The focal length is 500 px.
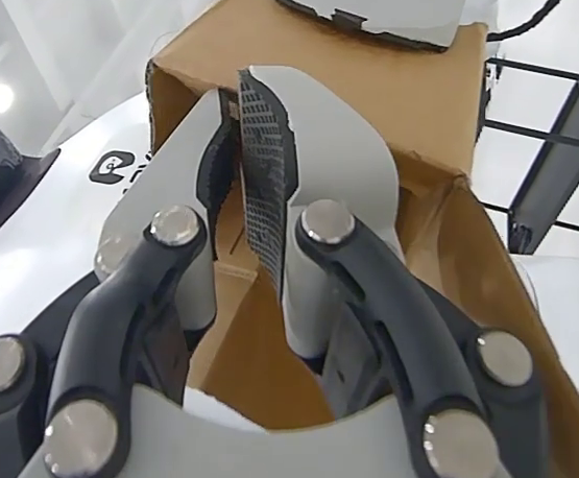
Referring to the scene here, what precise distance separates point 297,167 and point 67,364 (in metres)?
0.046

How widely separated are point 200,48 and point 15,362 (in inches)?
3.39

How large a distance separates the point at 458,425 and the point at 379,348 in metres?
0.014

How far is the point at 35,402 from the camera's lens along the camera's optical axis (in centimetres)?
7.5

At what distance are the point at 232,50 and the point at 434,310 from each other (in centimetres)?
8.8

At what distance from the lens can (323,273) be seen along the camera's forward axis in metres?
0.082

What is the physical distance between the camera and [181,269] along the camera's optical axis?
8.2 centimetres

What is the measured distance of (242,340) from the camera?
0.167 m

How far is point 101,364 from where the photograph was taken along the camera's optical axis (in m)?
0.071

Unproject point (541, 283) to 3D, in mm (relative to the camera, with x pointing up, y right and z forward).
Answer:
(-37, 200, 425)

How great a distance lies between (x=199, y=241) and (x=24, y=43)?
4.764 meters

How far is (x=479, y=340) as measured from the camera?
0.078 metres

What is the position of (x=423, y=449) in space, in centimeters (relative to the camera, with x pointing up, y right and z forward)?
(-2.3, 1.5, 6.4)

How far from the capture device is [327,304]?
0.283 ft

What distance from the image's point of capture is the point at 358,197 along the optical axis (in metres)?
0.090

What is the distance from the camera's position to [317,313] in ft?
0.290

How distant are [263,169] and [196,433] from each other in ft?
0.181

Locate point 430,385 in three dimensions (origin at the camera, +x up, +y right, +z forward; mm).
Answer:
(-18, 17, 69)
